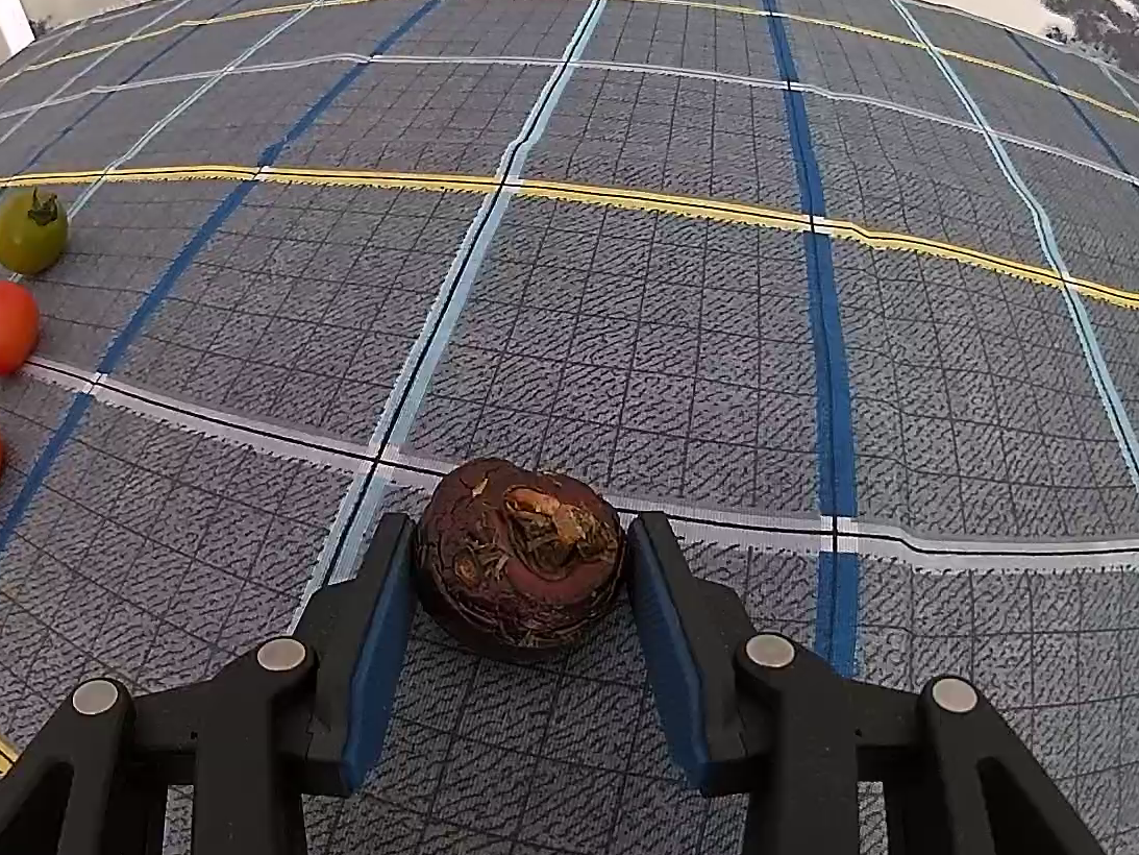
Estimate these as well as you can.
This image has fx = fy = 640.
Tell me the width of the dark brown round fruit in the real world. (in mm) Roughly is fine. Number only.

37

What is the depth value of the dark brown round fruit? (in mm) Roughly is fine. Number only.

106

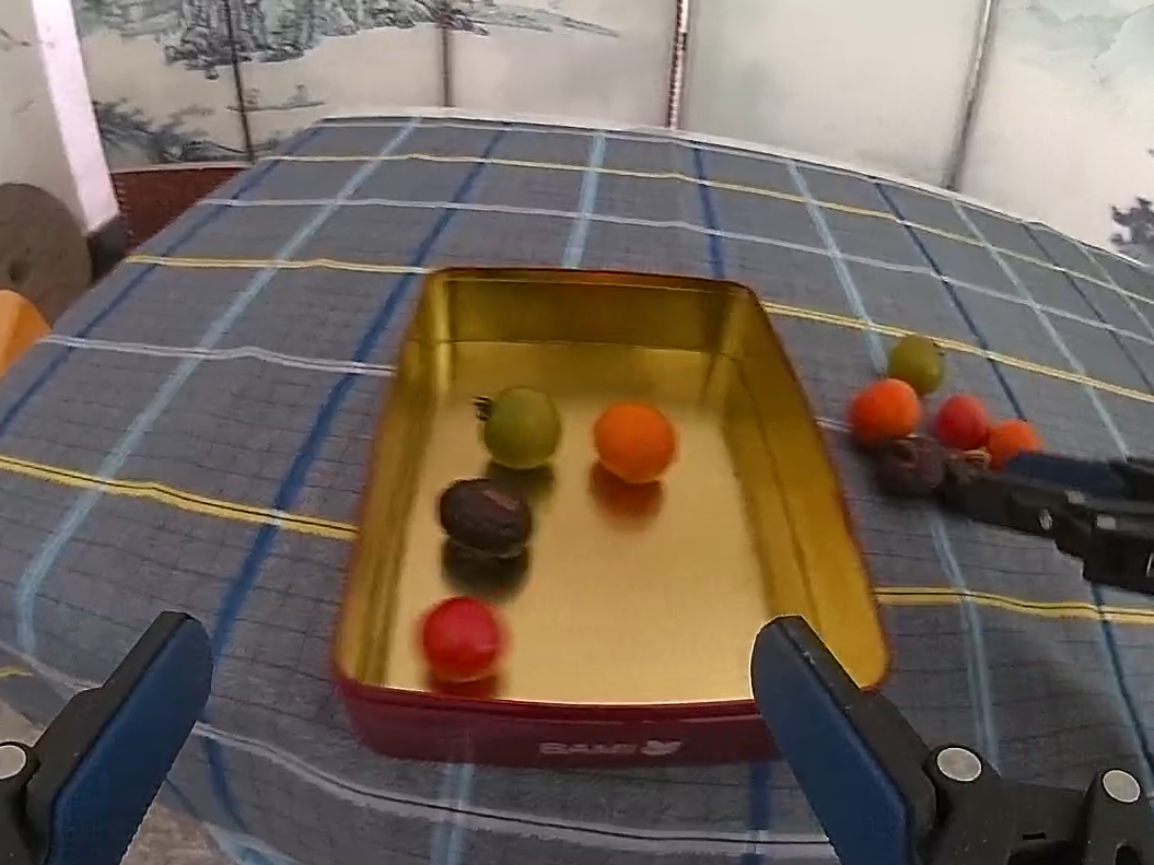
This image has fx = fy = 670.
What is the depth value of the plaid cloth? (in mm) Roughly is fine. Number only.

352

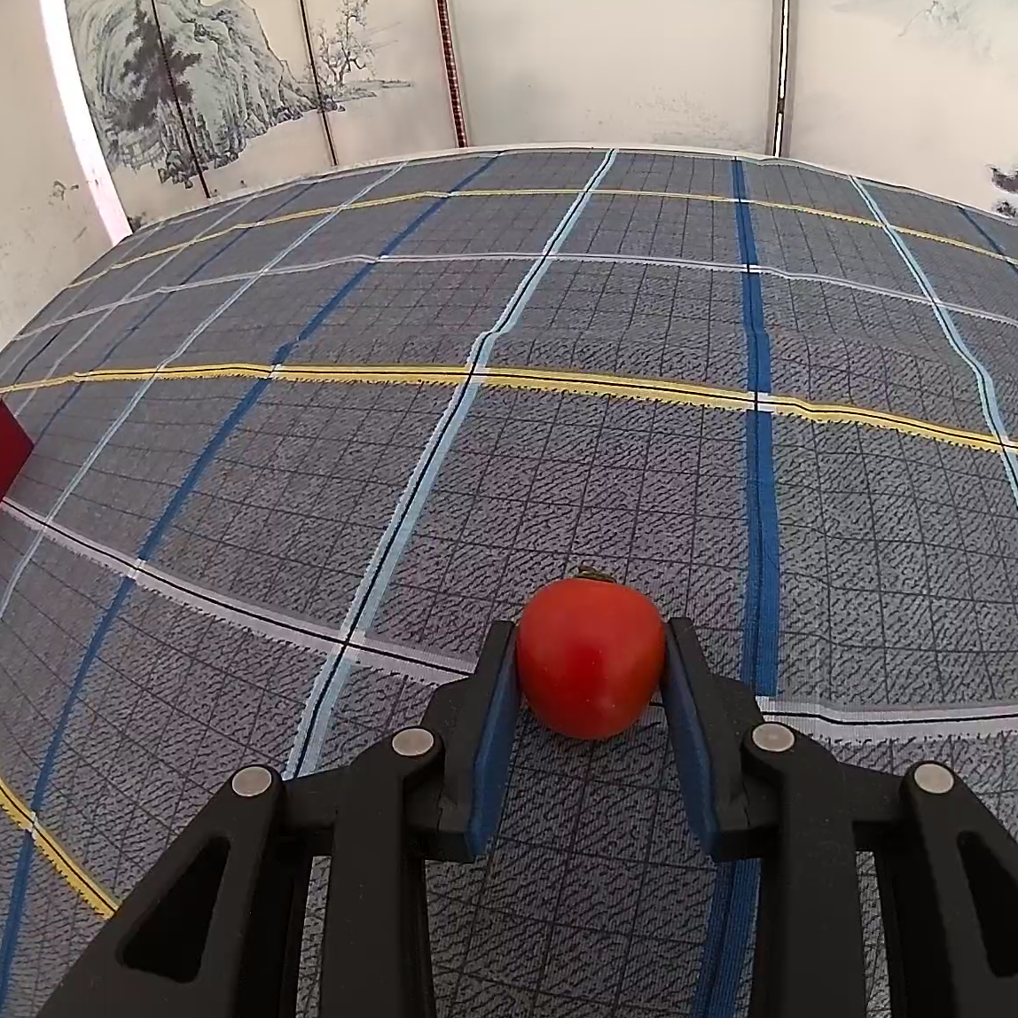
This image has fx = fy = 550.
What is the depth value of the plaid tablecloth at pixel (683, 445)? (in mm) Roughly is fine. Number only.

172

